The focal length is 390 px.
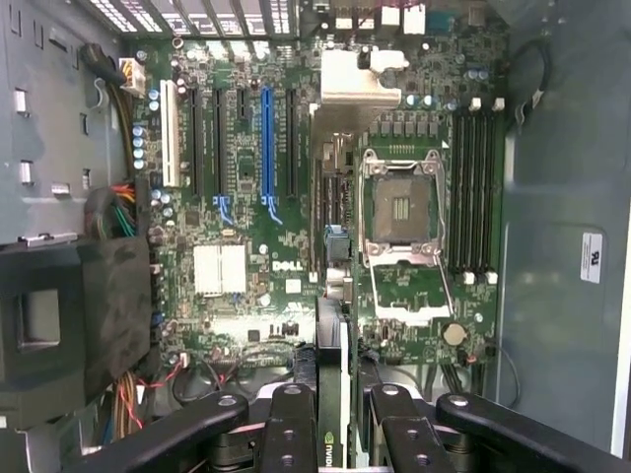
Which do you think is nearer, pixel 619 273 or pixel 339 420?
pixel 339 420

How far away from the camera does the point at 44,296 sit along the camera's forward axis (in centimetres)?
21.0

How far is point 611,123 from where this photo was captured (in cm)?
21.5

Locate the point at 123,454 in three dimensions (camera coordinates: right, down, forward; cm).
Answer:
(-3.8, 4.2, 7.6)

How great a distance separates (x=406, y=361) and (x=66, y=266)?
281mm

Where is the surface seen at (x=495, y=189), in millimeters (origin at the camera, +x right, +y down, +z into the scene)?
(160, -45, 341)

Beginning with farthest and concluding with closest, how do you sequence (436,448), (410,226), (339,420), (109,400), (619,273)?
(410,226), (109,400), (619,273), (339,420), (436,448)

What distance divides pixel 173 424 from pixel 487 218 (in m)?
0.319

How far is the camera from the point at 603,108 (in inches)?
8.73

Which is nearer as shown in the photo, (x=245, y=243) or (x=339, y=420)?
(x=339, y=420)

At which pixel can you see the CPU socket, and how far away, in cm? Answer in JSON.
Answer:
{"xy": [404, 206], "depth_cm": 33.9}

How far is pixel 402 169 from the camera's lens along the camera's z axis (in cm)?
33.6

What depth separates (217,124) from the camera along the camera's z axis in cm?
32.6

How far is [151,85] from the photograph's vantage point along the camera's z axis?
325mm

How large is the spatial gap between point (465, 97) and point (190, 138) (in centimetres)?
23.9

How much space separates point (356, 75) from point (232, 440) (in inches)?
4.02

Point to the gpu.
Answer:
[334, 336]

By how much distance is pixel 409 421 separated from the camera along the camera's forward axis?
3.50 inches

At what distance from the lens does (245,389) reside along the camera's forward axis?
35.1cm
